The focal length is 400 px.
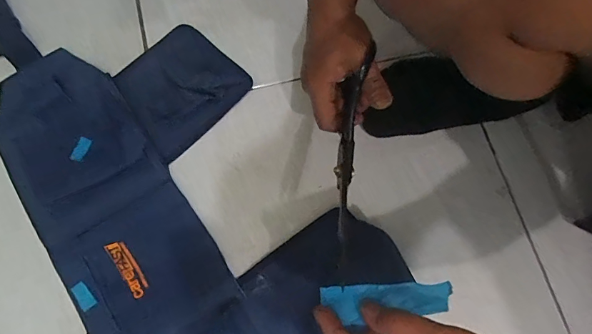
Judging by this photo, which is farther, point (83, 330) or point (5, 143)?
point (5, 143)

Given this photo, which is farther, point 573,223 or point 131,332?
point 573,223

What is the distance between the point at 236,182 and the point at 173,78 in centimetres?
15.4

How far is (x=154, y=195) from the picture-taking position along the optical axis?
460 millimetres

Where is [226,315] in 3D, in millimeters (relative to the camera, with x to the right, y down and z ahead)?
(-77, 163, 437)

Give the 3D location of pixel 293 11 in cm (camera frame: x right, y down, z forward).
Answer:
(-0.5, -21.3, 54.4)

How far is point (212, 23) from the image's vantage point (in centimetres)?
53.6

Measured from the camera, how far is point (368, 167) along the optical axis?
1.727 feet

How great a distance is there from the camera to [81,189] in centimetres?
45.8

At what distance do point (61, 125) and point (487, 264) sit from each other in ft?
1.755

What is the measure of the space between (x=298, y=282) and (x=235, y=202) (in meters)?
0.119

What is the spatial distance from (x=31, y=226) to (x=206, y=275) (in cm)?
21.4

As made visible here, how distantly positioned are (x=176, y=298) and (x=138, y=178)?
14.5cm

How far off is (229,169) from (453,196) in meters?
0.275

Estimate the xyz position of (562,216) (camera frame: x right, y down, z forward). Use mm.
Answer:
(313, 58, 492)

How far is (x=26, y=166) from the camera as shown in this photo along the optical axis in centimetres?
46.5

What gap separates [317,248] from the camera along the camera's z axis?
456mm

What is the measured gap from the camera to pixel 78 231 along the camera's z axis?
0.445 metres

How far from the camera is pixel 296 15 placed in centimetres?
54.6

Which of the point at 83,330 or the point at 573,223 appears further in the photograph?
the point at 573,223

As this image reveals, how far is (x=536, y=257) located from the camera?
484mm
